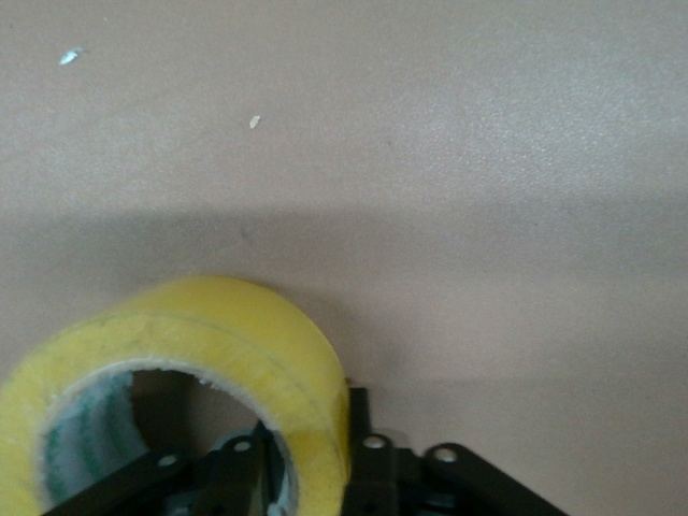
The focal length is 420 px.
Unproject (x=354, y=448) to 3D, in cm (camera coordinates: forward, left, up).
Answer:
(11.7, -0.2, -5.3)

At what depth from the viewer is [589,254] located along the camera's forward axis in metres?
0.146

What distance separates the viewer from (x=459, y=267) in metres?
0.148

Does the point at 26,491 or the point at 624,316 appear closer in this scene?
the point at 26,491

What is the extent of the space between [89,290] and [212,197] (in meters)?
0.059

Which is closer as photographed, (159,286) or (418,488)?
(418,488)

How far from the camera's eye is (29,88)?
14.4 centimetres

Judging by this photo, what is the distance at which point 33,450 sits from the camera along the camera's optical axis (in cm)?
11.4

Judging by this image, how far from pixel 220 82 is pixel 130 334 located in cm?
8.8

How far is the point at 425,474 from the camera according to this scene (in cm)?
10.9

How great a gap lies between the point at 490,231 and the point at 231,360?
0.096m

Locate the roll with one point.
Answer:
(177, 371)

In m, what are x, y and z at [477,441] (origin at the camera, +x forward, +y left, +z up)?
(0.158, -0.050, -0.069)

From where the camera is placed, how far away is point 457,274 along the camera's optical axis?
0.149 m

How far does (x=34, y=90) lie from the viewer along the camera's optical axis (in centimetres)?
14.4

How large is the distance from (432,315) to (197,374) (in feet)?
0.270

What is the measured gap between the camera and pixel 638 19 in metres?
0.134
